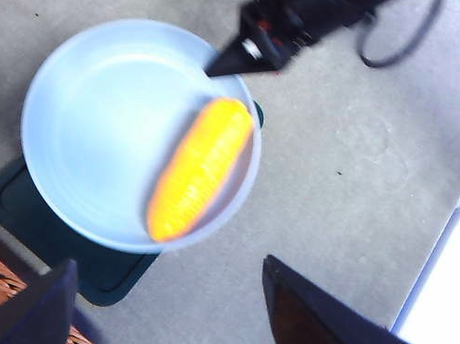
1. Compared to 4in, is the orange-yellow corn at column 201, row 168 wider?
no
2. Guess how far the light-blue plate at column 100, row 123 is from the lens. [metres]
0.400m
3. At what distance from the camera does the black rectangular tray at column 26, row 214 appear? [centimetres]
39.7cm
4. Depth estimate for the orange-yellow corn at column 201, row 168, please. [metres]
0.370m
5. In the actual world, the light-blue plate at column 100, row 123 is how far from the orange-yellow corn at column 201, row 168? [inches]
4.3in
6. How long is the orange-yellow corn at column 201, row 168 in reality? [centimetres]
15.0cm
